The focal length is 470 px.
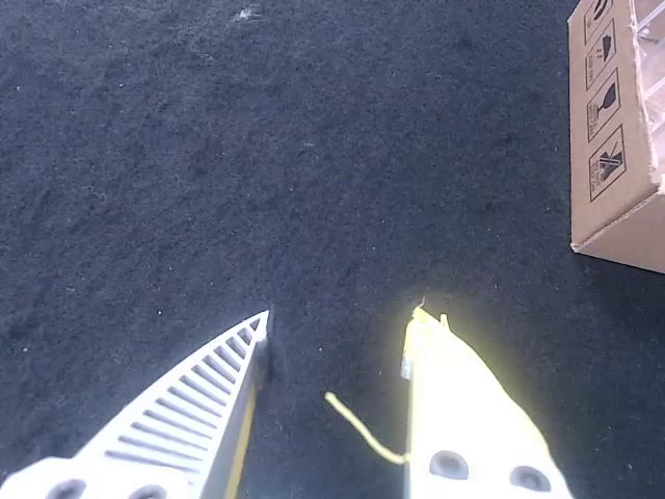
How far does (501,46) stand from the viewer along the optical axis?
0.828ft

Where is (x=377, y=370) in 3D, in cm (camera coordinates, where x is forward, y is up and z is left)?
(17.2, -4.6, -2.1)

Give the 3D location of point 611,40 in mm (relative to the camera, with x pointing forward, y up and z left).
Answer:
(208, 90, -128)

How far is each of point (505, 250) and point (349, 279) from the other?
68 mm

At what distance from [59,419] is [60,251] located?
0.204 feet

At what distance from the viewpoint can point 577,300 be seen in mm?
191

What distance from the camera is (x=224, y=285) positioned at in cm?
18.1

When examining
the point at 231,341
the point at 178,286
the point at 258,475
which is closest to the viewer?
the point at 231,341

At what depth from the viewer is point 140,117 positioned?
212mm

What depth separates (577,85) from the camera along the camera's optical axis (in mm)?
233

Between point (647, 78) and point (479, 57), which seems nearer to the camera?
point (647, 78)

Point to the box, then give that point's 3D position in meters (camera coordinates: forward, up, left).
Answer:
[622,166], at (0.178, 0.029, -0.113)

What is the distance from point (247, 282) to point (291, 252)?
0.02 metres

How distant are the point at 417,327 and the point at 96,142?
159mm

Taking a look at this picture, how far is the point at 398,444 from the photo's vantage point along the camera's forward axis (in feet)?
0.53

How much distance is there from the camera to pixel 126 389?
16.2cm

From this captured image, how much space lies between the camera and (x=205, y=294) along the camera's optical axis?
17.9cm

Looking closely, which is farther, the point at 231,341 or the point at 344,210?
the point at 344,210
